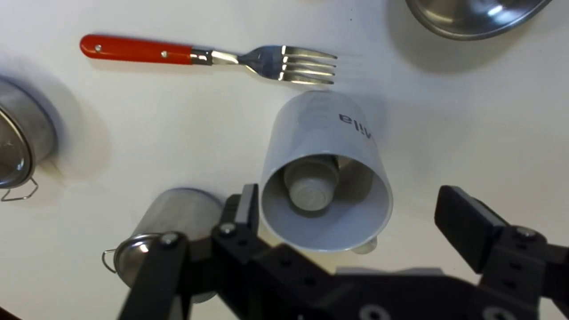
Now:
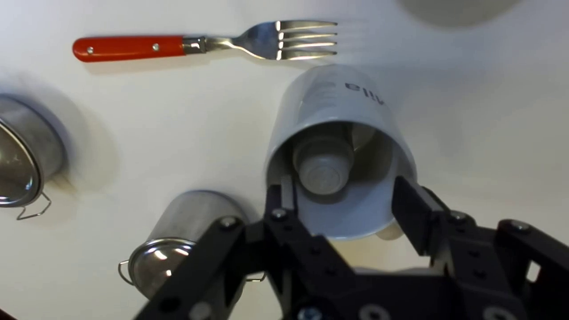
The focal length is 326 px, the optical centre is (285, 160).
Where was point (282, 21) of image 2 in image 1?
[288, 46]
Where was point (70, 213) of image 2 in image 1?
[53, 197]
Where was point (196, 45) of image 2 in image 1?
[204, 57]
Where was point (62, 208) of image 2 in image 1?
[48, 193]
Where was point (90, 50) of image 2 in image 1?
[98, 47]
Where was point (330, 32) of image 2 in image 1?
[329, 64]
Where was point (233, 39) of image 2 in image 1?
[239, 56]
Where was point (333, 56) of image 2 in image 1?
[330, 85]
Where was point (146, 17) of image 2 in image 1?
[158, 23]
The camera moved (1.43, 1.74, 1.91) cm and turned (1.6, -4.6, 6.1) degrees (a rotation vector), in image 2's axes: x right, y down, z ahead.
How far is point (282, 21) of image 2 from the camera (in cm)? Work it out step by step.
Match in image 1: (288, 46)
Lens distortion: small
Without the rotation = (288, 46) rotated by (-1.6, 4.6, -6.1) degrees = (302, 55)
Parallax in y = 55 - 21 = 34 px
Pixels from centre = 55 - 160 = -105 px
Depth = (focal length * move down - pixels from centre * move ahead) / parallax = (326 * 1.74 - (-105) * 1.91) / 34 = (567.24 - (-200.55)) / 34 = 767.79 / 34 = 22.6 cm
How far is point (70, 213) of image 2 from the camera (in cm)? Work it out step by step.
Match in image 1: (53, 197)
Lens distortion: small
Without the rotation = (53, 197) rotated by (-1.6, 4.6, -6.1) degrees = (95, 226)
Parallax in x = 95 - 70 = 25 px
Pixels from centre = 95 - 285 = -190 px
Depth = (focal length * move right - pixels from centre * move ahead) / parallax = (326 * 1.43 - (-190) * 1.91) / 25 = (466.18 - (-362.9)) / 25 = 829.08 / 25 = 33.2 cm
